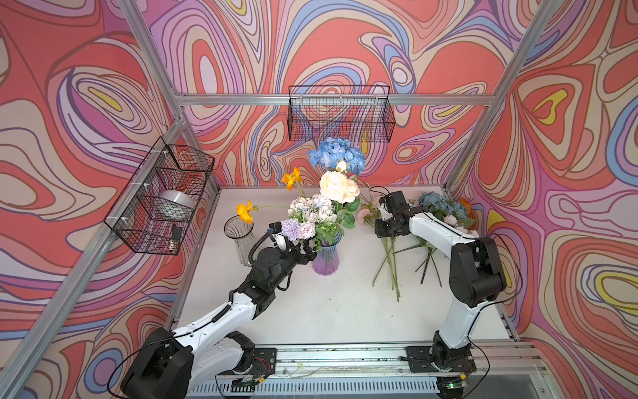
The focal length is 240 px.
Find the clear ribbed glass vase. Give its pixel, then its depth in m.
(241, 230), 0.846 m
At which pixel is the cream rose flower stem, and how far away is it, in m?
(338, 188), 0.638 m
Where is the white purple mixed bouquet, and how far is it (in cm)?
(312, 217), 70.3 cm
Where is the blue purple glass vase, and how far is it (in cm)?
(325, 262), 88.2 cm
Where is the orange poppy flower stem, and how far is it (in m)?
(291, 179), 0.696 m
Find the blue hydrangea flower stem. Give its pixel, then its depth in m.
(331, 151), 0.688 m
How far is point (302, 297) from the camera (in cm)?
96.1
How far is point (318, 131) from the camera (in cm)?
105.8
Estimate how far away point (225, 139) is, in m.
1.072
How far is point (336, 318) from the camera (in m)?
0.836
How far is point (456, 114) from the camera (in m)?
1.007
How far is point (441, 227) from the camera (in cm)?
60.8
